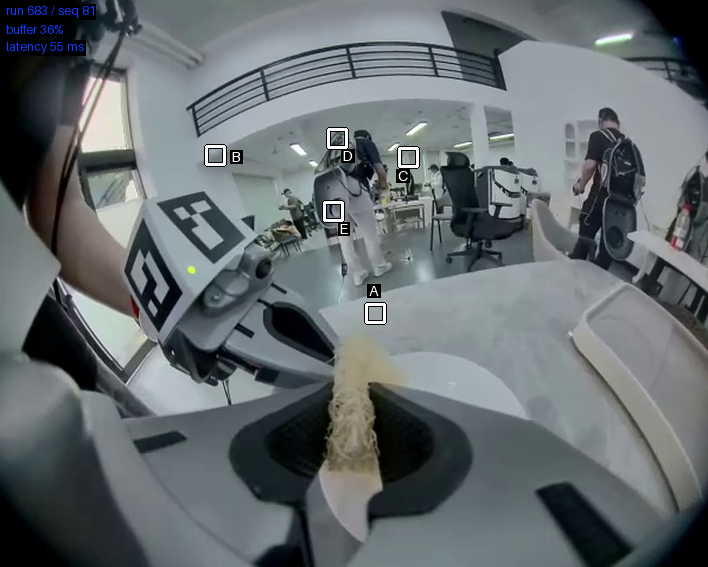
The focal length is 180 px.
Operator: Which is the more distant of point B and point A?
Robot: point B
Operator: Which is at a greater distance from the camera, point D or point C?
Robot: point C
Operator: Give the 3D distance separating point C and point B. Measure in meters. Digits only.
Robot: 4.98
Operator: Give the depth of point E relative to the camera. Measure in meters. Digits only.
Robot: 1.37
